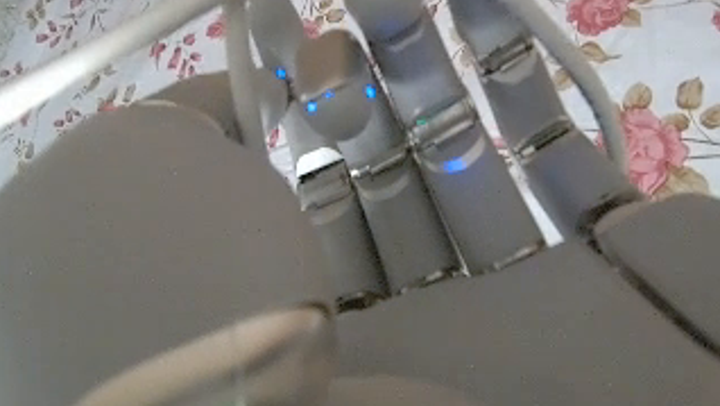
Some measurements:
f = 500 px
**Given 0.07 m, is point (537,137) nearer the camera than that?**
No.

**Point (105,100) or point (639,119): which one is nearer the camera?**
Point (639,119).

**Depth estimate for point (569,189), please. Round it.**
0.11 m.

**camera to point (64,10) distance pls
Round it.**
0.74 m.

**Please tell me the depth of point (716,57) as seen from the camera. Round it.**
0.34 m.

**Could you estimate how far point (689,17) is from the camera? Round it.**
0.36 m.

